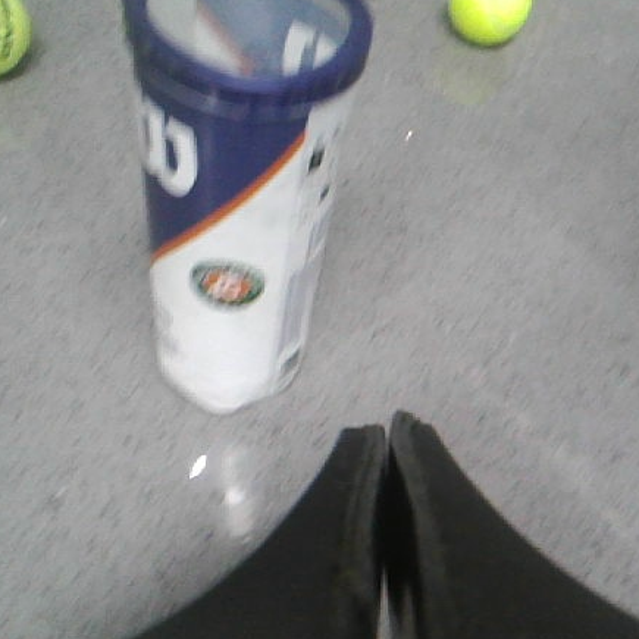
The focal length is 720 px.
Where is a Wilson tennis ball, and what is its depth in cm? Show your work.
Location: (488, 15)
Edge pixels: (450, 16), (526, 16)
Apparent size = 526 - 450 = 76 px
Actual size ~ 6.1 cm
Depth = focal length * actual size / apparent size = 720 * 6.1 / 76 = 57.8 cm
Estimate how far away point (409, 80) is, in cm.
55.3
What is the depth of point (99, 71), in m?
0.498
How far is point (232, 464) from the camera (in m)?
0.352
